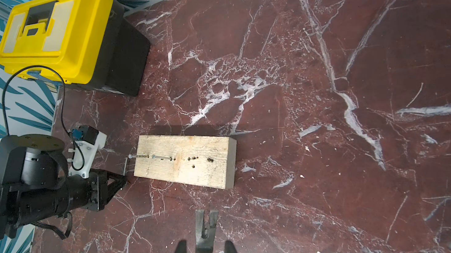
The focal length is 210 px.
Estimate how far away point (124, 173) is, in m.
0.488
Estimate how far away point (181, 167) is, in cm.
37.1
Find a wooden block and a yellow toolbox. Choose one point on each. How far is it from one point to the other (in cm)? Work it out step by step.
Wooden block: at (201, 164), depth ≈ 35.3 cm
Yellow toolbox: at (68, 32), depth ≈ 36.4 cm
Gap in the image plane ≈ 31.8 cm
Depth gap = 36.4 − 35.3 = 1.1 cm
Straight-line distance = √(gap in the image plane² + depth gap²) = √(31.8² + 1.1²) = 31.8 cm
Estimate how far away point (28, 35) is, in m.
0.451
